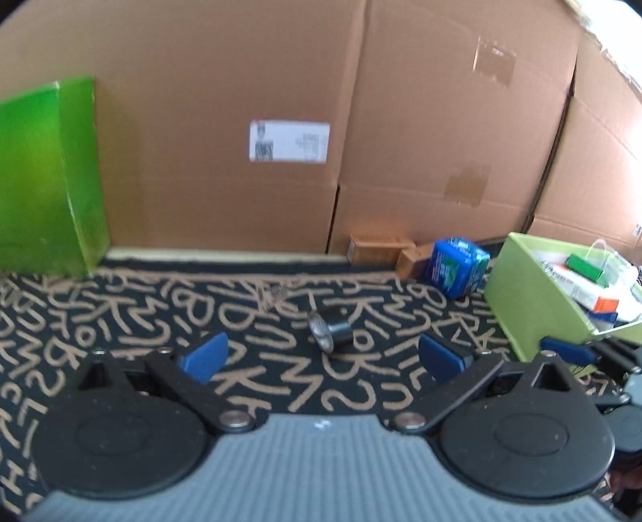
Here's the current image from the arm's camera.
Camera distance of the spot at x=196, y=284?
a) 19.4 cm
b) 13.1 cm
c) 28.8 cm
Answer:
c
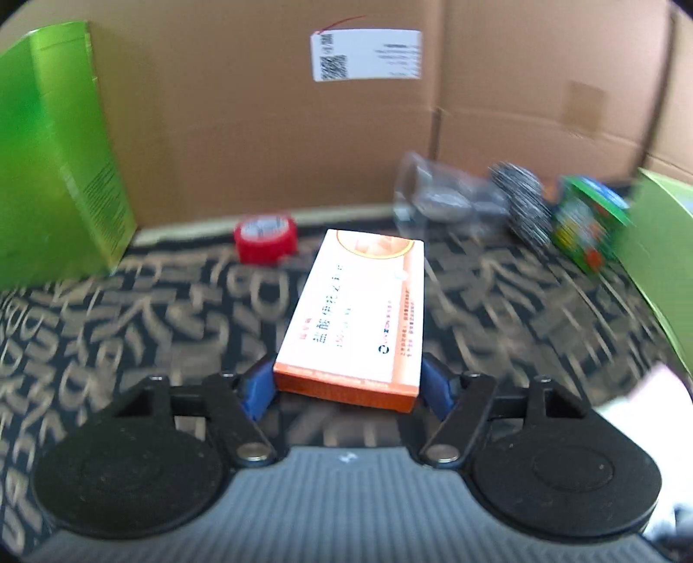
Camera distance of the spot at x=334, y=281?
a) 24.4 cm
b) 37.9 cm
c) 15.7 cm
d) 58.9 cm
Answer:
c
